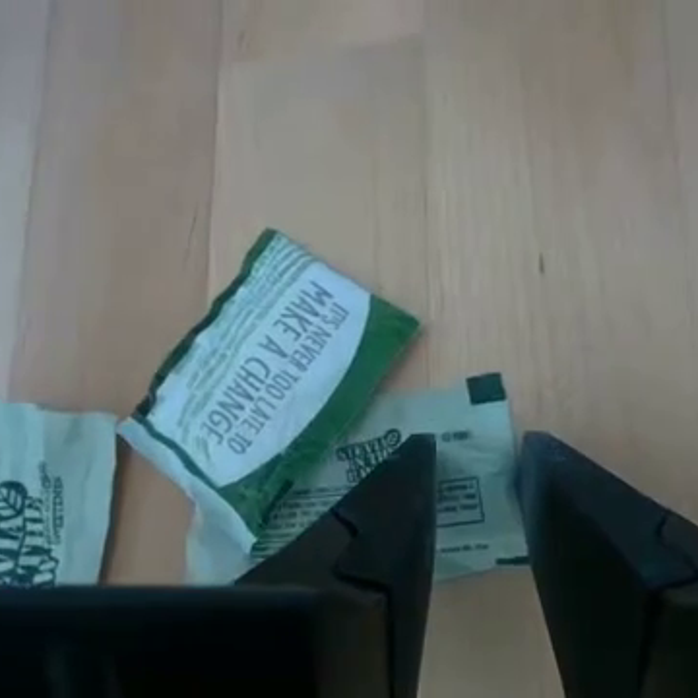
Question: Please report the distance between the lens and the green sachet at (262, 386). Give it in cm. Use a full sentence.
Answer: The depth of the green sachet at (262, 386) is 10.7 cm.

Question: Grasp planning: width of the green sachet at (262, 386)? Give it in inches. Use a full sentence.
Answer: The real-world width of the green sachet at (262, 386) is close to 1.8 in.

